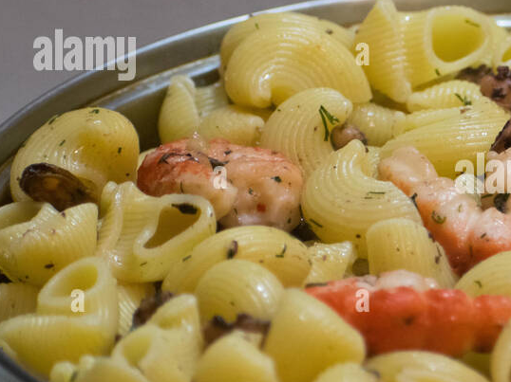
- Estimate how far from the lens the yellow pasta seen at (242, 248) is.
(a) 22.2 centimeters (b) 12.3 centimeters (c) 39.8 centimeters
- c
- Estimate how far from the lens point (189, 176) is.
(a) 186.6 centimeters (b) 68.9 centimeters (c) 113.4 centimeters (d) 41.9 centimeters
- d
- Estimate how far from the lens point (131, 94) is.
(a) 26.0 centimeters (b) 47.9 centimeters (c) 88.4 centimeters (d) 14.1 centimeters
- b
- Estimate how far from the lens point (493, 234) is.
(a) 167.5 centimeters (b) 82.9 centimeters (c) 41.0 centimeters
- c
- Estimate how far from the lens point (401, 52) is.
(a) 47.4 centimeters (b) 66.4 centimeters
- a
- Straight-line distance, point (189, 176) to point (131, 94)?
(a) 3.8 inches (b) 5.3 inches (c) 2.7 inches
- c
